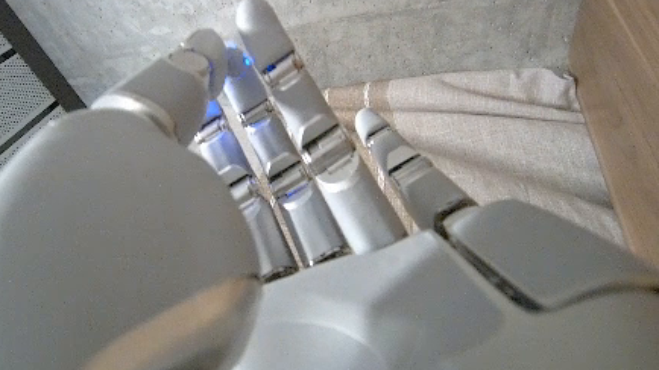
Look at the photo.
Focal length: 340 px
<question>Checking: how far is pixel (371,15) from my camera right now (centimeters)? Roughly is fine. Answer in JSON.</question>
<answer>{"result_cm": 78}</answer>
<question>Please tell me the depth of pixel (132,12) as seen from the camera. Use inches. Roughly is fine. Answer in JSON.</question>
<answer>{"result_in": 35}</answer>
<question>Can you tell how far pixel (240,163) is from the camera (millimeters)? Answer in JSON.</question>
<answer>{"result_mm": 128}</answer>
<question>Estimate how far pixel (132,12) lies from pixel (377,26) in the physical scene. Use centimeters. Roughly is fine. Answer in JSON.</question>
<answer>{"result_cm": 70}</answer>
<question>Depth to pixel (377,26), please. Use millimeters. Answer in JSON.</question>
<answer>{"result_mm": 800}</answer>
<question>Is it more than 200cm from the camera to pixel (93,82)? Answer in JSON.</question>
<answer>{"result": false}</answer>
